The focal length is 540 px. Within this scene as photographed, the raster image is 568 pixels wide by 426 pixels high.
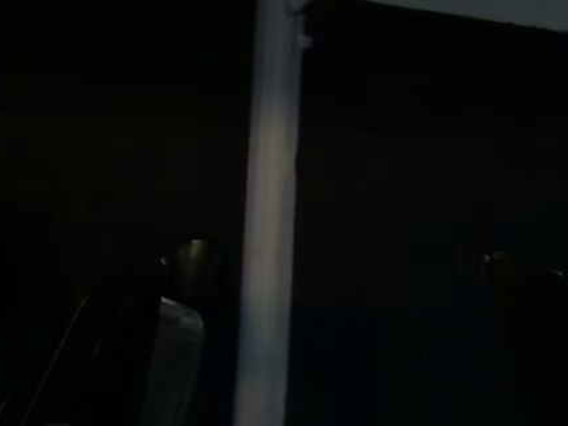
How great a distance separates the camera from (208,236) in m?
0.677

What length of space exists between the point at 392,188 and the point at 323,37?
211 mm

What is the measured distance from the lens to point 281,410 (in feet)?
2.307

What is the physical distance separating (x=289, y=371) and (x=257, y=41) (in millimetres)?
421

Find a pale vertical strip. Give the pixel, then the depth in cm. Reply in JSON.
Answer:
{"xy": [266, 240], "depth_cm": 68.2}

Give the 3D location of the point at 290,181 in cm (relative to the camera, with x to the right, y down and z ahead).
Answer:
(0.8, -4.0, 68.1)

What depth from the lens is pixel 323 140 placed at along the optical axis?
68.2cm

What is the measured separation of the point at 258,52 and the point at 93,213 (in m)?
0.287

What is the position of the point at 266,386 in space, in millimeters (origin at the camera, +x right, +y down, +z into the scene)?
(-23, 224, 703)

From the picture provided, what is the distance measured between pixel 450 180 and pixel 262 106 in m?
0.262

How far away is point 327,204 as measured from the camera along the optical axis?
68.6 centimetres

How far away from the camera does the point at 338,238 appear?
2.262ft

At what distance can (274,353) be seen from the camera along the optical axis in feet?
2.293

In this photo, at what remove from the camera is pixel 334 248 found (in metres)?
0.690

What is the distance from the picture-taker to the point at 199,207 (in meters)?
0.673
